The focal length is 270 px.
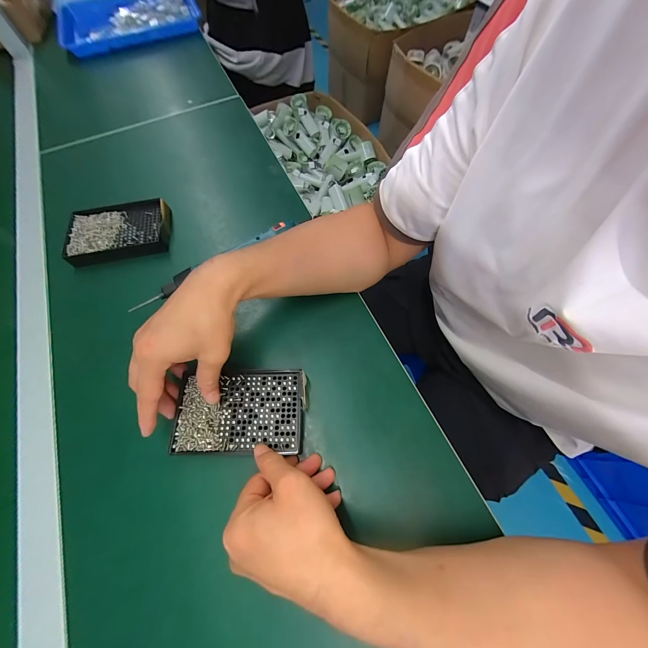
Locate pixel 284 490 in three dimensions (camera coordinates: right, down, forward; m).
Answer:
(-0.031, 0.129, 0.211)

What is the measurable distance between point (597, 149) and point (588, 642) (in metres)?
0.305

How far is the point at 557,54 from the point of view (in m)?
0.153

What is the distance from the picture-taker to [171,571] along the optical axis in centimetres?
27.0

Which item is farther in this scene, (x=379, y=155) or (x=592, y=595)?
(x=379, y=155)

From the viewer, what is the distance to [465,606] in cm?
18.6

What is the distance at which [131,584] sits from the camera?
0.851 ft

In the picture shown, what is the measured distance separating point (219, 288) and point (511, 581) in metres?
0.320

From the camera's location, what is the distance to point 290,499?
0.208 m

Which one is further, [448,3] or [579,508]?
[448,3]

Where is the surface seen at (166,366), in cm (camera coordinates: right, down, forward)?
(-14.0, 3.7, 24.3)

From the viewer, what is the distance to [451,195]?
253 mm

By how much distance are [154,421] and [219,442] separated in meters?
0.066

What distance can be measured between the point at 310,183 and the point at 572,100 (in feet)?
3.107

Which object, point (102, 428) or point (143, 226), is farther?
point (143, 226)

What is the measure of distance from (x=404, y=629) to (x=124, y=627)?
0.252m

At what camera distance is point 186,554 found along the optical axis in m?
0.280

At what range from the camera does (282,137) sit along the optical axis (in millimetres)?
1105

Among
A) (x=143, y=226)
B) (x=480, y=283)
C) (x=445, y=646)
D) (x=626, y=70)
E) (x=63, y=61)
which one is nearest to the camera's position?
(x=626, y=70)

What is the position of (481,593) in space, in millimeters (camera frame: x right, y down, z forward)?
(110, 188, 191)

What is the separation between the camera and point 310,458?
0.289 metres

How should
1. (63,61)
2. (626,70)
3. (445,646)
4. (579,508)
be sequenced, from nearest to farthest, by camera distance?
(626,70), (445,646), (63,61), (579,508)

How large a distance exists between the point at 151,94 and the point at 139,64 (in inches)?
2.37
